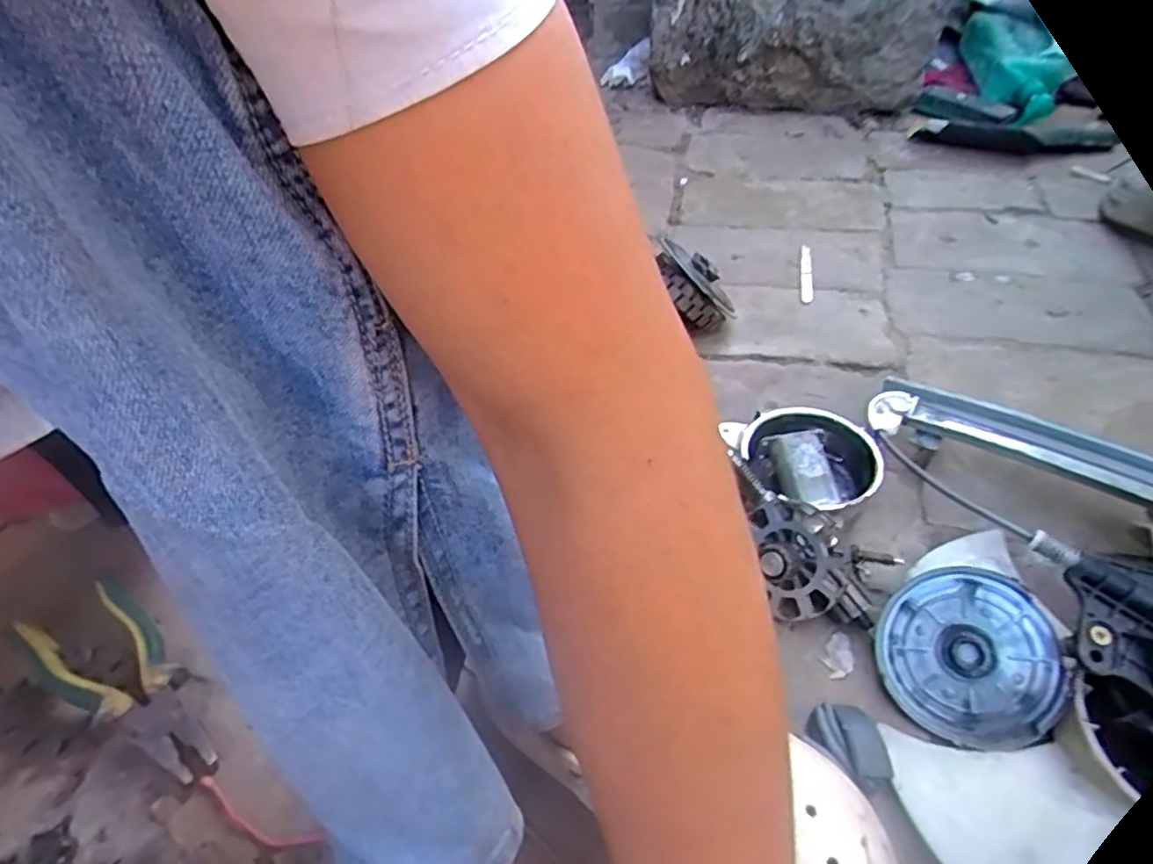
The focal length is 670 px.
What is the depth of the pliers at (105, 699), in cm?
44.6
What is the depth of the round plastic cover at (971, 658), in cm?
40.0
